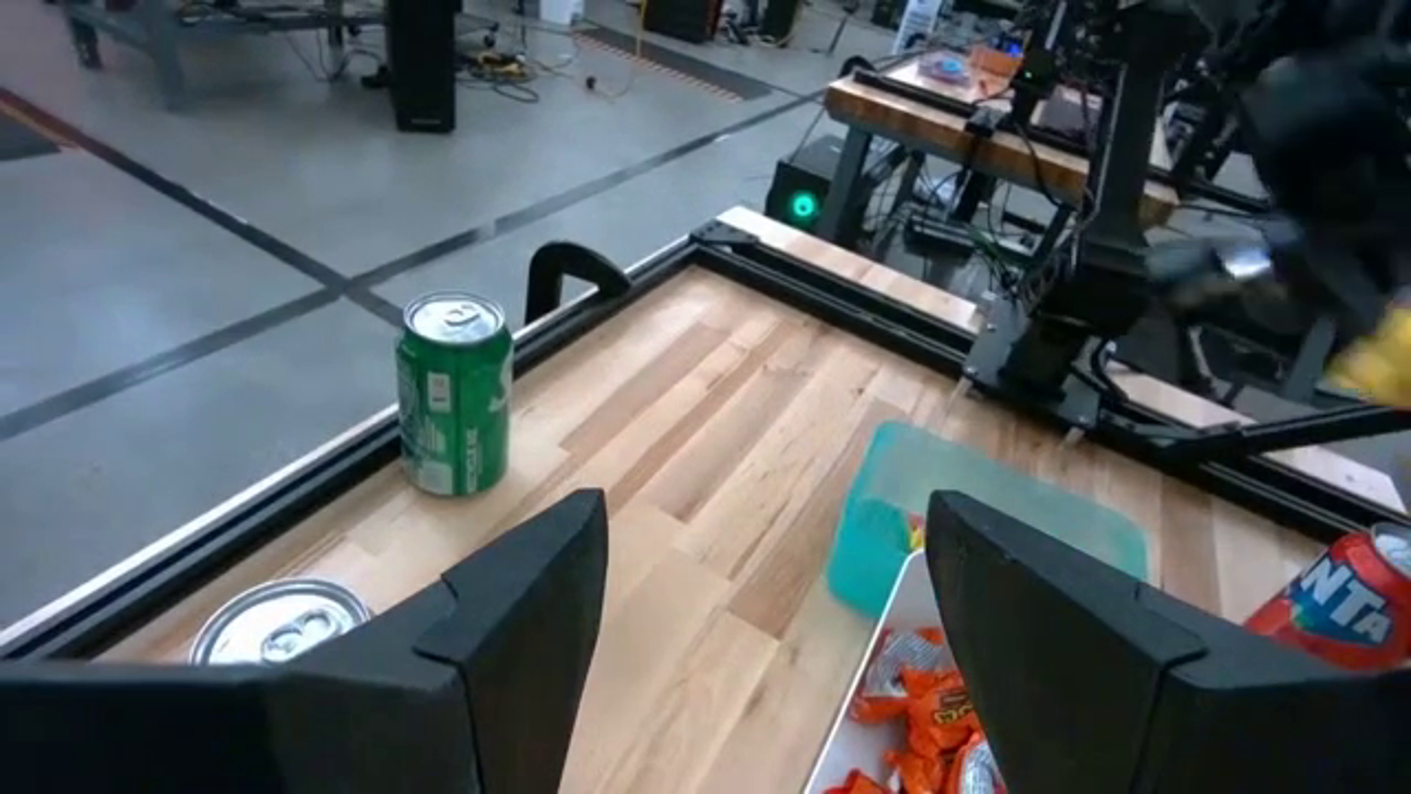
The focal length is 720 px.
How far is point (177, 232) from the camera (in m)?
2.184
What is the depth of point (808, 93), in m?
5.101
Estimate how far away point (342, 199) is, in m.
2.558
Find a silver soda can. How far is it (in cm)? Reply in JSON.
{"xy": [292, 614], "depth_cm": 24.9}
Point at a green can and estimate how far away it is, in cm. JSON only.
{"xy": [457, 345], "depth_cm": 38.5}
